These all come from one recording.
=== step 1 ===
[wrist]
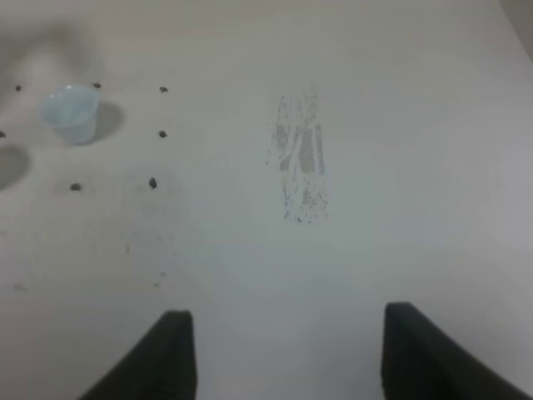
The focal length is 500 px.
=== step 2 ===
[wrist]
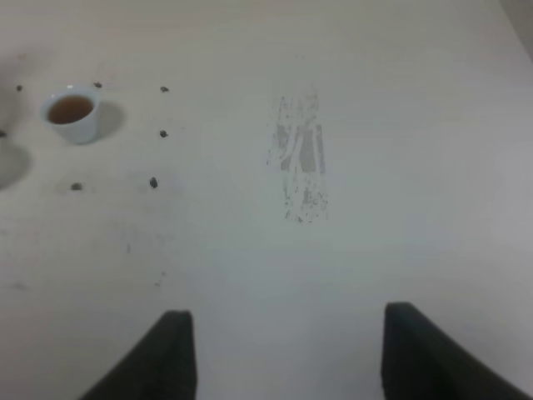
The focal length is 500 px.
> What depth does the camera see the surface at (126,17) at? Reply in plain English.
By my estimate, the surface at (126,17) is 63.9 cm from the camera.
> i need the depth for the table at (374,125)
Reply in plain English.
The picture puts the table at (374,125) at a depth of 51.2 cm.
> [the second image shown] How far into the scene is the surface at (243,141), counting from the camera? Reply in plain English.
The camera's distance to the surface at (243,141) comes out to 50.2 cm.
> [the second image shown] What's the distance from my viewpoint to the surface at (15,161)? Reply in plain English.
The camera's distance to the surface at (15,161) comes out to 49.1 cm.
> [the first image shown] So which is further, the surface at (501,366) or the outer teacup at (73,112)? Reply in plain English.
Between the surface at (501,366) and the outer teacup at (73,112), the one lying at greater depth is the outer teacup at (73,112).
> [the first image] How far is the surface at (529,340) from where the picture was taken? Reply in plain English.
Seen from the camera, the surface at (529,340) lies at a depth of 37.1 cm.
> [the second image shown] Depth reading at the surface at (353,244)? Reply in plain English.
The scene depth at the surface at (353,244) is 42.5 cm.
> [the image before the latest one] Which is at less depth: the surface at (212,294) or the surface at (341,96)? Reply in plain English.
Of the surface at (212,294) and the surface at (341,96), the lower depth value goes to the surface at (212,294).
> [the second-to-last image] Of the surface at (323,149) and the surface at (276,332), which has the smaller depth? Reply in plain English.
In the comparison between the surface at (323,149) and the surface at (276,332), the closer to the camera is the surface at (276,332).
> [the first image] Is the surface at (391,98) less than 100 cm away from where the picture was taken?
Yes.
